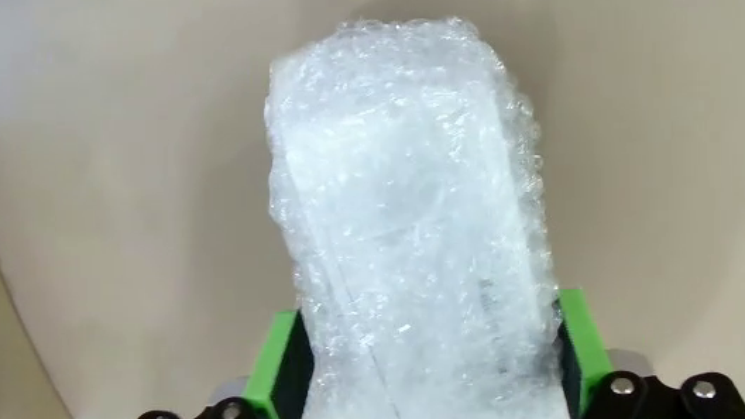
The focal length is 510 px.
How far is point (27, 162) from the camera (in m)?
0.226
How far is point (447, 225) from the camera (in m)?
0.108
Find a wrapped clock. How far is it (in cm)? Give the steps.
Location: (409, 237)
Edge pixels: (295, 276), (547, 243)
Apparent span = sqrt((547 - 295)**2 + (276 - 243)**2) = 254 px
True span ~ 5.9 cm
Distance = focal length * true span / apparent span = 510 * 5.9 / 254 = 11.8 cm
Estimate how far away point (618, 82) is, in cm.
16.9
